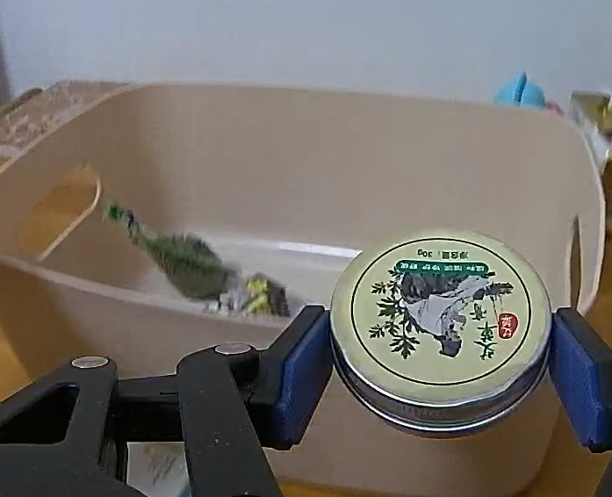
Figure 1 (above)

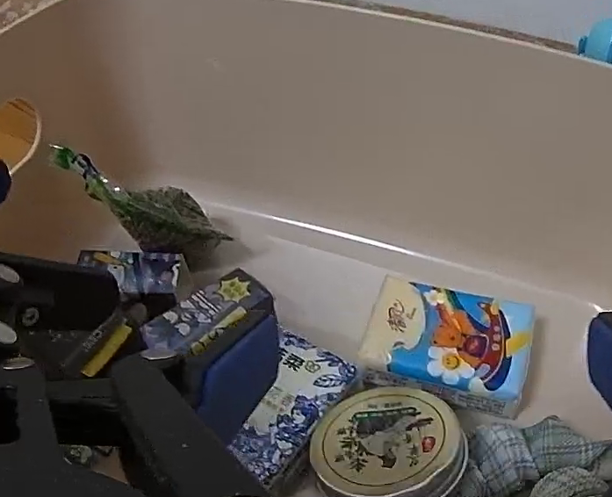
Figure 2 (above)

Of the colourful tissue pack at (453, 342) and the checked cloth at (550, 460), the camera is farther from the colourful tissue pack.
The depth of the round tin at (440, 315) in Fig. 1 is 13.5 cm.
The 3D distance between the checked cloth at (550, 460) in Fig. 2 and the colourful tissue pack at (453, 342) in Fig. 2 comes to 6.1 cm.
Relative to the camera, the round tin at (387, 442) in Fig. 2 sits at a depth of 21.5 cm.
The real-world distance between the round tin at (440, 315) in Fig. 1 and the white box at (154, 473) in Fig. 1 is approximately 21.2 cm.
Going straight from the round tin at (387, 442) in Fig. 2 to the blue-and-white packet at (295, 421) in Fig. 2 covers 3.4 cm.
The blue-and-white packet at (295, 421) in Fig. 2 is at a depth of 22.9 cm.
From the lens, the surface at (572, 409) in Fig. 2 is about 24.5 cm away.
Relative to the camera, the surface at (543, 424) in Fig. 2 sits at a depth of 22.4 cm.
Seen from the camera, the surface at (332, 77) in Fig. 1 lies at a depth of 68.3 cm.
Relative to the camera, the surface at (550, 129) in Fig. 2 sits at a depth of 24.5 cm.
